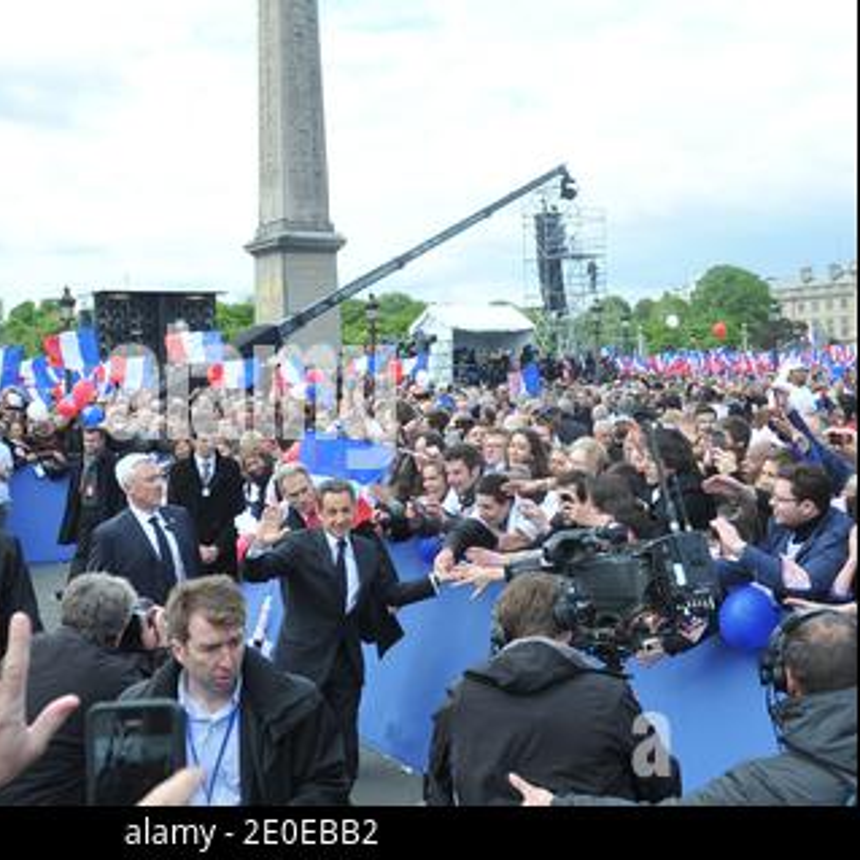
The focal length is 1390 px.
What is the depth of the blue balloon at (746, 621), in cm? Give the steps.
Edges: (750, 582), (750, 652)
Real size ≈ 25.3 cm
Apparent size = 652 - 582 = 70 px
Distance from the camera = focal length · real size / apparent size = 1390 · 25.3 / 70 = 502.4 cm
